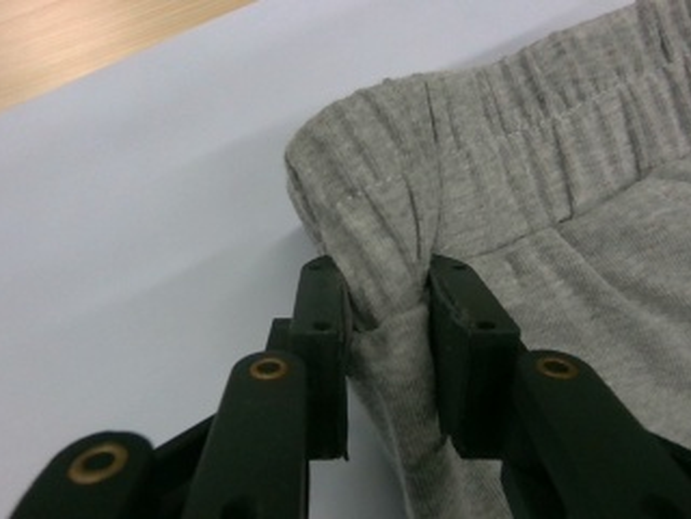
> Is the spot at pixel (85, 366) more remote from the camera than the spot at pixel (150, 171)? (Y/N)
N
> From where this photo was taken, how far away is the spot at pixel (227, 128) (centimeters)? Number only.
16.8
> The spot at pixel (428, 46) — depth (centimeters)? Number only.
18.8
